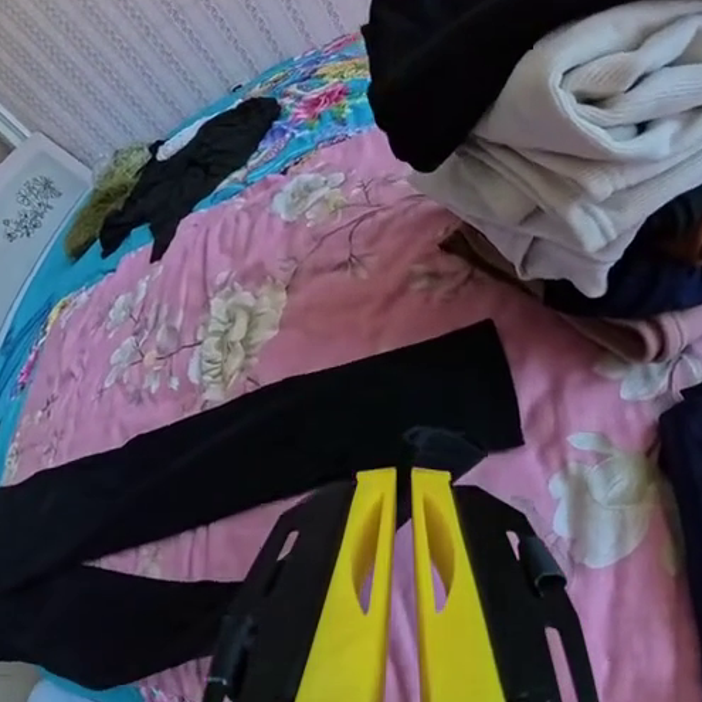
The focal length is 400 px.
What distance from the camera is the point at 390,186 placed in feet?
1.719

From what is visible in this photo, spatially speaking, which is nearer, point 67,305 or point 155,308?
point 155,308

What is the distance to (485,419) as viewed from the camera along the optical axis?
29.2 centimetres

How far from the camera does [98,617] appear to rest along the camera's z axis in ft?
1.154

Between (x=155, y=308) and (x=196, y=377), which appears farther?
(x=155, y=308)

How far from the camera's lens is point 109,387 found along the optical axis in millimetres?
604

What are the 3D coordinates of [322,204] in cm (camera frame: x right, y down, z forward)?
(-4.2, -20.8, 56.3)

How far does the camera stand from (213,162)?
89.3 centimetres

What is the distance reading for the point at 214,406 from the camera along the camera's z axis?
0.453 meters

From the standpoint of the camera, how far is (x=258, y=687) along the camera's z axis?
50 mm

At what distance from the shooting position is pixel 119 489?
43.1cm

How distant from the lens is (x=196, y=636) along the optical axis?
292 millimetres

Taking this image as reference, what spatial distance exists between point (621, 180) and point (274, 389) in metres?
0.335

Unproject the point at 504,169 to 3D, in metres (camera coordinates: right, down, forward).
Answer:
(0.090, -0.118, 0.233)

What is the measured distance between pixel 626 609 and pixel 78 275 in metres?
1.378

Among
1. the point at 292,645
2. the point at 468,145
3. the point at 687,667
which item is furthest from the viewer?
the point at 468,145

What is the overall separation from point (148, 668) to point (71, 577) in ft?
0.651

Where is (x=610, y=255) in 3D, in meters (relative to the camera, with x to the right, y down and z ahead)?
(0.146, -0.065, 0.204)

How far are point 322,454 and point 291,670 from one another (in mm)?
282

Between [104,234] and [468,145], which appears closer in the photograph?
[468,145]

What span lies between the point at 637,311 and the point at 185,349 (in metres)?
0.531

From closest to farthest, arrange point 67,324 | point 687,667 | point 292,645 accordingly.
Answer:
point 292,645
point 687,667
point 67,324

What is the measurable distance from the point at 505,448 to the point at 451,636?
0.238m
